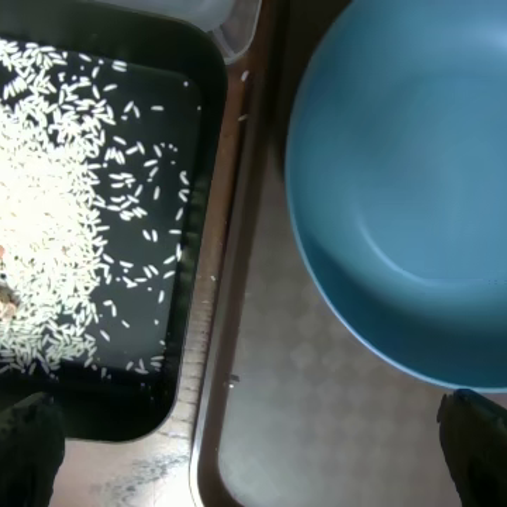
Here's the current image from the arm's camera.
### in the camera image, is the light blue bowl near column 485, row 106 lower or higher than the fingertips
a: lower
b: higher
b

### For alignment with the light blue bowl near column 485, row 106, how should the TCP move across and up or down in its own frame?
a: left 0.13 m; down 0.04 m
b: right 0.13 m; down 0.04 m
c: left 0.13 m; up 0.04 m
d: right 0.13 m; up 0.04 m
d

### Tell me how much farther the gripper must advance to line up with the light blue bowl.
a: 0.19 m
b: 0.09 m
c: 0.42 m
a

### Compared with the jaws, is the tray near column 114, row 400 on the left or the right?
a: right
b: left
b

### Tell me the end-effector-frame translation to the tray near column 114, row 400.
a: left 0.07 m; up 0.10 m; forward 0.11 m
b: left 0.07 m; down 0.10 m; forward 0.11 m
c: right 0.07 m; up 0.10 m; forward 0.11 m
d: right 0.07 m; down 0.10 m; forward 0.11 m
b

